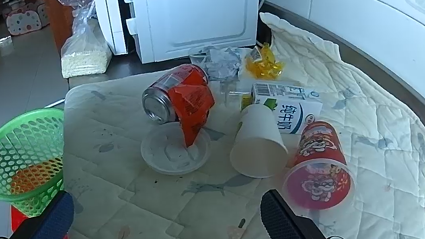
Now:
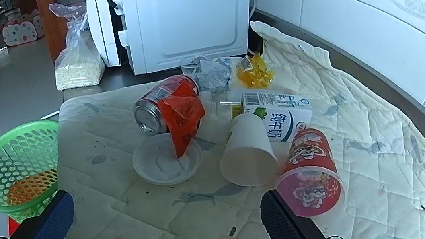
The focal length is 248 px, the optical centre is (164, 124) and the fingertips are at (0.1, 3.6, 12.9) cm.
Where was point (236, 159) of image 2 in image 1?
[246, 149]
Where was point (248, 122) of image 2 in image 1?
[258, 113]
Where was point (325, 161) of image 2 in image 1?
[336, 154]
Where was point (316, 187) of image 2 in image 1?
[325, 181]
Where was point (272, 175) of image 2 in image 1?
[282, 167]
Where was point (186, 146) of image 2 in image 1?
[195, 136]
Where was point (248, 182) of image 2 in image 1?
[257, 173]
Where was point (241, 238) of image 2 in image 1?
[250, 230]
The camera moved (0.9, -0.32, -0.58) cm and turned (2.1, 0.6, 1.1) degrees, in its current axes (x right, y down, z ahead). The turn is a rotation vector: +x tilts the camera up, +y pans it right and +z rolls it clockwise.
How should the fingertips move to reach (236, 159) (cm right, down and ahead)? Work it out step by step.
Match in image 1: (246, 149)
Lens distortion: small
Without the rotation = (246, 149) rotated by (-2.1, -0.6, -1.1) degrees = (244, 157)
Parallax in x = 244 − 236 = 8 px, too small to triangulate
Depth ≈ 28.8 cm
Right of the camera ≈ 8.6 cm
Down from the camera ≈ 4.1 cm
Offset = (right, down, depth) − fingertips = (8.6, 4.1, 28.8) − (0.1, 3.6, 12.9) = (8.5, 0.5, 15.9) cm
If I closed now, would that point be between the fingertips? no
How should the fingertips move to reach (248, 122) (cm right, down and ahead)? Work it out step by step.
Match in image 1: (258, 113)
Lens distortion: small
Without the rotation = (258, 113) rotated by (-2.1, -0.6, -1.1) degrees = (255, 120)
Parallax in x = 255 − 248 = 7 px, too small to triangulate
Depth ≈ 32.1 cm
Right of the camera ≈ 11.2 cm
Down from the camera ≈ -0.3 cm
Offset = (right, down, depth) − fingertips = (11.2, -0.3, 32.1) − (0.1, 3.6, 12.9) = (11.1, -3.9, 19.2) cm
If I closed now, would that point be between the fingertips? no
